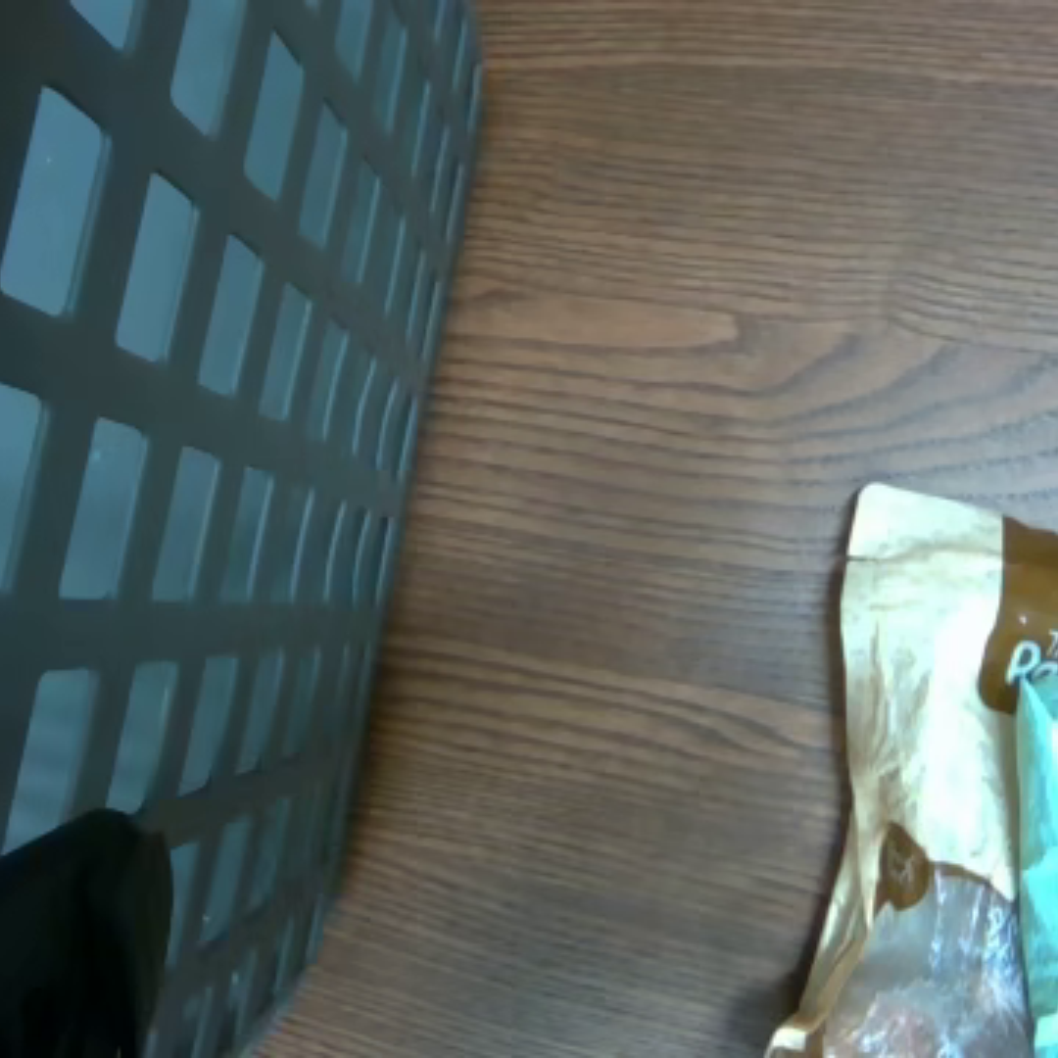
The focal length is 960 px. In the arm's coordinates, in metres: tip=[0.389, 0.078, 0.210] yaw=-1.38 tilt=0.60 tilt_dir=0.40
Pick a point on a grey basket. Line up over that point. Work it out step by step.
Grey basket: pixel (66, 224)
Spot straight below the gripper: (699, 720)
Offset right in the image ~ -0.070 m
Offset up in the image ~ 0.075 m
Image right, in the arm's axes = (cos(yaw), sin(yaw)) = (cos(-1.38), sin(-1.38)) = (0.190, -0.982)
Image up, in the arm's axes = (-sin(yaw), cos(yaw)) = (0.982, 0.190)
Move = offset right * image right + offset up * image up = -0.070 * (0.190, -0.982) + 0.075 * (0.982, 0.190) = (0.060, 0.083) m
New position = tip + move = (0.389, 0.078) + (0.060, 0.083) = (0.449, 0.161) m
Length of the move = sqrt(0.060**2 + 0.083**2) = 0.102 m
Lined up already (within 0.02 m)? 0.102 >= 0.02, so no
